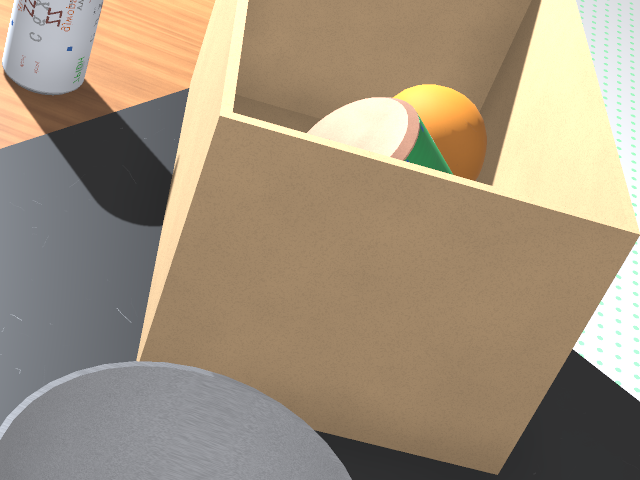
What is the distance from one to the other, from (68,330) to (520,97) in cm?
32.2

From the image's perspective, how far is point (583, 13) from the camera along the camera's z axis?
10.338 feet

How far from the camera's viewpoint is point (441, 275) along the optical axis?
62.9cm

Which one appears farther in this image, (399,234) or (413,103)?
(413,103)

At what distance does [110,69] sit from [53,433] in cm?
37.1

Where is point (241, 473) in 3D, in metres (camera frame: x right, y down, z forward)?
(-0.036, 0.108, 0.618)

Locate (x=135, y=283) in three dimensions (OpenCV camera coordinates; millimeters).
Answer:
(-102, 24, 738)

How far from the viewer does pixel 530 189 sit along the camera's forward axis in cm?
76.6

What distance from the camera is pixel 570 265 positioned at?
623mm

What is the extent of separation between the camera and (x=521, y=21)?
0.875 meters

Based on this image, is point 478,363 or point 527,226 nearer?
point 527,226

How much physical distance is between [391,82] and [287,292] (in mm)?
306

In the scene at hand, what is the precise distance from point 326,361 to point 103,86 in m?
0.306

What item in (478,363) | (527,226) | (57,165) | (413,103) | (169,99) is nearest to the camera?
(527,226)

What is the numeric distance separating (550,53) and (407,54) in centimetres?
12.5

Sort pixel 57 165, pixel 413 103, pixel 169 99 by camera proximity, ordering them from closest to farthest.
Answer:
pixel 413 103 < pixel 57 165 < pixel 169 99

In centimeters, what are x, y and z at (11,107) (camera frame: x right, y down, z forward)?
(-19.2, -8.2, 83.0)

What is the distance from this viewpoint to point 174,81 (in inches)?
35.87

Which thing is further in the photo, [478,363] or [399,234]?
[478,363]

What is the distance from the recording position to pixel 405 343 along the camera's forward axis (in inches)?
25.81

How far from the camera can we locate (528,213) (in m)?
0.606

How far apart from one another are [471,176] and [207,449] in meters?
0.222

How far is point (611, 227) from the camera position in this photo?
609mm
